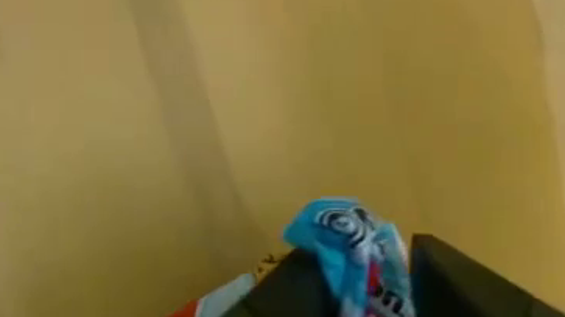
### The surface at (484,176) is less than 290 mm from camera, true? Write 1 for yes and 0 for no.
1

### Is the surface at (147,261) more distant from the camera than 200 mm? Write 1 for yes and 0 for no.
0

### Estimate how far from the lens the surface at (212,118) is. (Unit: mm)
Approx. 132 mm

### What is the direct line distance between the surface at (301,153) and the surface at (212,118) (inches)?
Approx. 1.0 in

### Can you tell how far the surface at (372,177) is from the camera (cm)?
Approx. 13.2 cm

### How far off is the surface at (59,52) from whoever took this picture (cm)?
Approx. 13.1 cm

